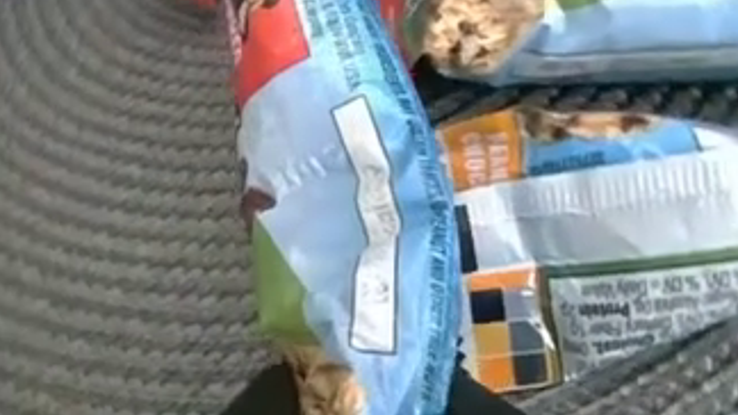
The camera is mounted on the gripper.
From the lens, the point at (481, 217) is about 115 millimeters away.
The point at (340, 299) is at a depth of 95 millimeters.
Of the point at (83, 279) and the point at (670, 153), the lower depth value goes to the point at (670, 153).
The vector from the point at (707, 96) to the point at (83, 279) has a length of 118 millimeters.
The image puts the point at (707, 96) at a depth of 140 millimeters.
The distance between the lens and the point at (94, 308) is 129 millimeters.
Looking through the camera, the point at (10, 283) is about 133 millimeters away.
